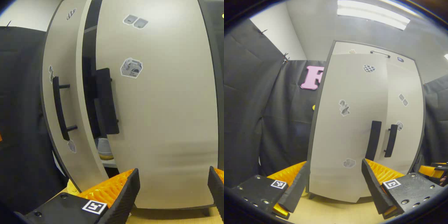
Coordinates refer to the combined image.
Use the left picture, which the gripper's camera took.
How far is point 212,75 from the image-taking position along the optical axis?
19.2 centimetres

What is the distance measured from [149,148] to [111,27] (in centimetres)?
29.1

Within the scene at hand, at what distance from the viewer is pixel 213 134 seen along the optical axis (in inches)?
8.21

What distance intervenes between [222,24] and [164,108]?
0.86m

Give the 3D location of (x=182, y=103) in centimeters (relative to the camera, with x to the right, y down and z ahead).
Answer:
(12.2, -1.8, 22.3)

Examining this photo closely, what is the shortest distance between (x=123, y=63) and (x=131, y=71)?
2.7 centimetres

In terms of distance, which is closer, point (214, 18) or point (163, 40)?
point (163, 40)

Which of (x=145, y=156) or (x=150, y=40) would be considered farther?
(x=145, y=156)

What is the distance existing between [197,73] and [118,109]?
6.44 inches

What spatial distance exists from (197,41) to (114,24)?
0.570 ft

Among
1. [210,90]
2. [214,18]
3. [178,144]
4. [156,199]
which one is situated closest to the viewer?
[210,90]

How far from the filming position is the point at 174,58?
0.21m

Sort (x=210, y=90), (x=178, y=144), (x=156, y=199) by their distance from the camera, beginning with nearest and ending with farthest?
(x=210, y=90), (x=178, y=144), (x=156, y=199)

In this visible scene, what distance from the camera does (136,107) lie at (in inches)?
10.06

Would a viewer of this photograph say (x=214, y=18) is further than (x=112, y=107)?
Yes

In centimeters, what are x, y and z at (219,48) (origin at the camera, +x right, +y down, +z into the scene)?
(54.9, -41.8, 53.0)

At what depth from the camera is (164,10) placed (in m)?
0.20

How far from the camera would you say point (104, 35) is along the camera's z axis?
0.26 meters

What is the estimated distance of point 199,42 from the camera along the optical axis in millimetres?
190

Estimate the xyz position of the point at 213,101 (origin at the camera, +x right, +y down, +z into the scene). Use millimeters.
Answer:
(177, -21, 200)

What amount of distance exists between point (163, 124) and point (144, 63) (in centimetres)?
13.3

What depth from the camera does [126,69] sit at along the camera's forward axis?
0.25 meters

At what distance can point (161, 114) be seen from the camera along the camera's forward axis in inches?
9.50
